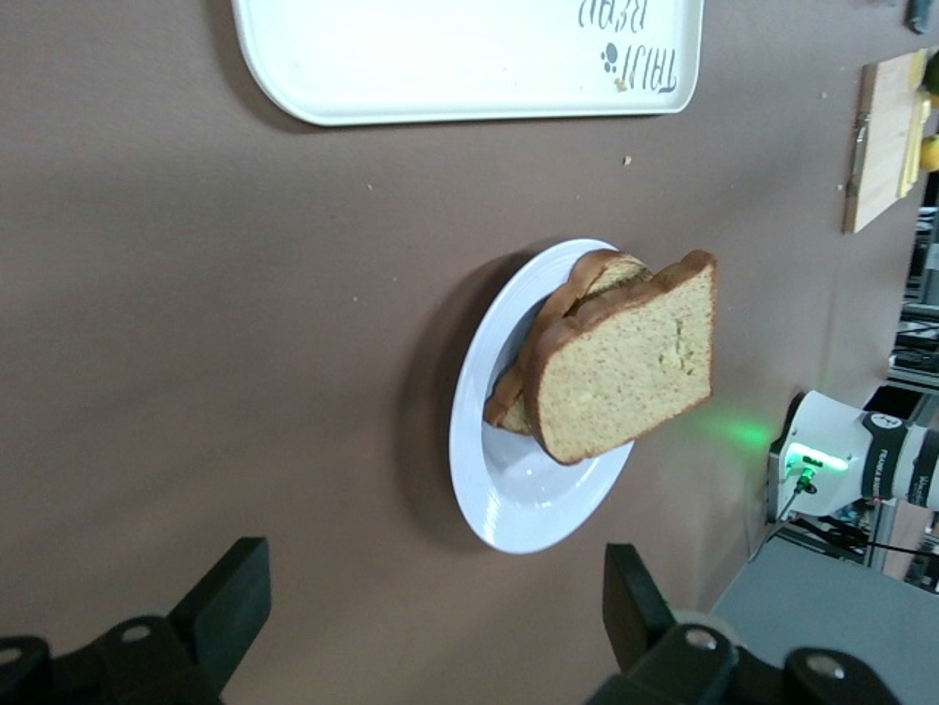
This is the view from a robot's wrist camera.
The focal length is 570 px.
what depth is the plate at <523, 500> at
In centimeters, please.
39.8 cm
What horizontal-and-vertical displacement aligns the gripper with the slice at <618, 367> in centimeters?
right: 9.9 cm, then up: 4.0 cm
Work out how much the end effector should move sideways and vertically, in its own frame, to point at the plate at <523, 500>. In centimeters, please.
right: 4.4 cm, then down: 5.7 cm
